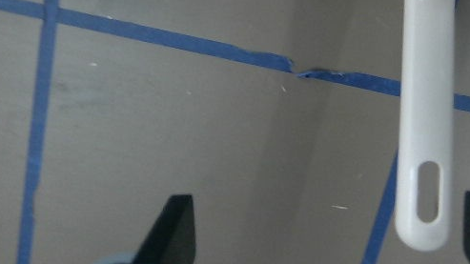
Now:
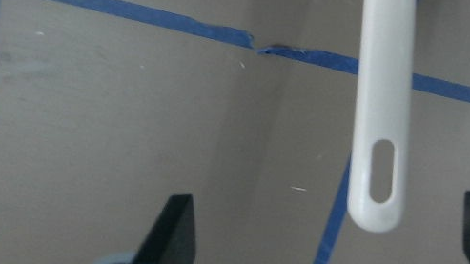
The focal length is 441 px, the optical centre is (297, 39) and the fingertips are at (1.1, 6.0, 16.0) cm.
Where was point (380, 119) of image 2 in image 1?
[425, 141]
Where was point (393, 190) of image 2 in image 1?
[439, 209]
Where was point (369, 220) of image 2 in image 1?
[417, 239]
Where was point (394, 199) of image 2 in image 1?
[441, 219]
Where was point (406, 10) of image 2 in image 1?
[445, 37]
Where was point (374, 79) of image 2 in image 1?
[417, 103]
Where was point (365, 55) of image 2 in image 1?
[407, 81]
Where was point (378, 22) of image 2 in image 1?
[418, 49]
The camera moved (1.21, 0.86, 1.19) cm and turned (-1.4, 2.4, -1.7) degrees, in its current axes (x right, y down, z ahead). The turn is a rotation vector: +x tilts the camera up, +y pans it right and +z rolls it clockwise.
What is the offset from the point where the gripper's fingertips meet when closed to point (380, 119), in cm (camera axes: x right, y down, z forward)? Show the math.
In image 1: (425, 141)
Lens distortion: small
With the camera's turn undone = (425, 141) rotated by (1.4, -2.4, 1.7) degrees = (402, 132)
Parallax in x = 402 - 380 = 22 px
Pixels from centre = 402 - 297 = 105 px
Depth = (focal length × move right - pixels from centre × move ahead) / parallax = (441 × 1.21 - 105 × 1.19) / 22 = (533.61 - 124.95) / 22 = 408.66 / 22 = 18.6 cm
Right of the camera = (x - centre x) × depth / focal length = (380 - 297) × 18.6 / 441 = 3.5 cm
Down from the camera = (y - centre y) × depth / focal length = (119 - 39) × 18.6 / 441 = 3.4 cm
Offset = (right, down, depth) - fingertips = (3.5, 3.4, 18.6) - (1.1, 6.0, 16.0) = (2.4, -2.6, 2.6) cm
If I closed now, would that point be between the fingertips? no
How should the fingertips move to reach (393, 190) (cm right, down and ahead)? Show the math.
In image 1: (439, 209)
Lens distortion: small
With the camera's turn undone = (439, 209) rotated by (1.4, -2.4, 1.7) degrees = (413, 199)
Parallax in x = 413 - 393 = 20 px
Pixels from centre = 413 - 297 = 116 px
Depth = (focal length × move right - pixels from centre × move ahead) / parallax = (441 × 1.21 - 116 × 1.19) / 20 = (533.61 - 138.04) / 20 = 395.57 / 20 = 19.8 cm
Right of the camera = (x - centre x) × depth / focal length = (393 - 297) × 19.8 / 441 = 4.3 cm
Down from the camera = (y - centre y) × depth / focal length = (190 - 39) × 19.8 / 441 = 6.8 cm
Offset = (right, down, depth) - fingertips = (4.3, 6.8, 19.8) - (1.1, 6.0, 16.0) = (3.2, 0.8, 3.8) cm
If I closed now, would that point be between the fingertips? no
